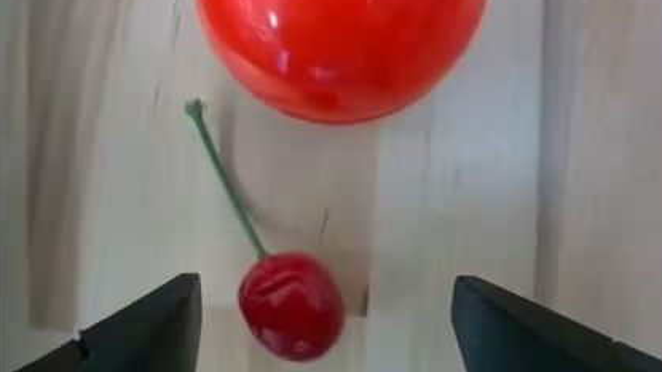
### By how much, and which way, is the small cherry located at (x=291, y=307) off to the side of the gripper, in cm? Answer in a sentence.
The sideways correction needed to align the end effector with the small cherry located at (x=291, y=307) is 0.8 cm left.

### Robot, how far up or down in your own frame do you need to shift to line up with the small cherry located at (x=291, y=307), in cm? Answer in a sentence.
In the wrist view, the vertical jog that puts the tool tip in line with the small cherry located at (x=291, y=307) is 0.2 cm down.

